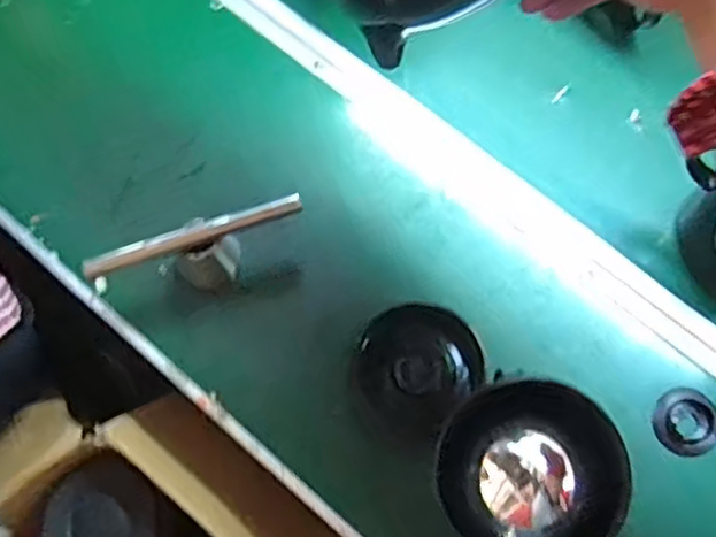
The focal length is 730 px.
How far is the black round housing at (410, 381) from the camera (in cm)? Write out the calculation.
Edge pixels: (461, 319), (372, 414)
Actual size ≈ 12.2 cm
Size in the image = √((461 − 372)² + (414 − 319)²) = 130 px
Distance from the camera = focal length × actual size / size in the image = 730 × 12.2 / 130 = 68.5 cm
